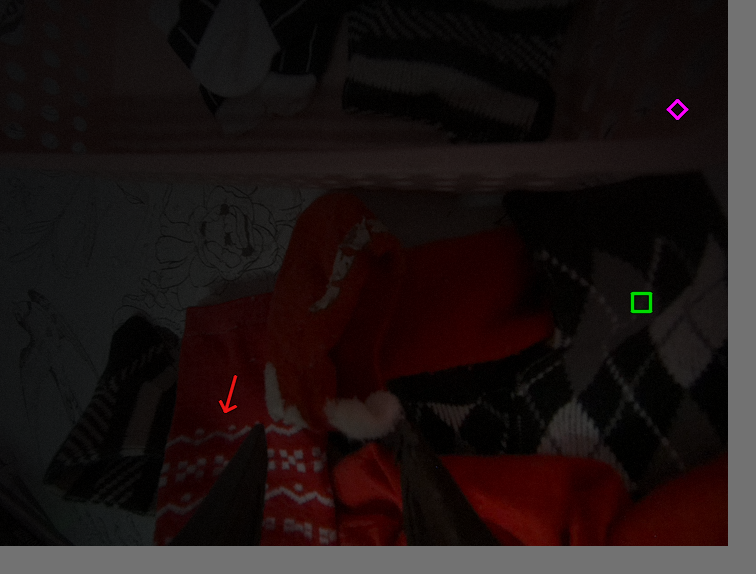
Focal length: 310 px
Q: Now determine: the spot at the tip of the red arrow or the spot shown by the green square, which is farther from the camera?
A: spot at the tip of the red arrow
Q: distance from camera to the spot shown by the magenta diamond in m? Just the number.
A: 0.073
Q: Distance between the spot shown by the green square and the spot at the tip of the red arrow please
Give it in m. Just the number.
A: 0.167
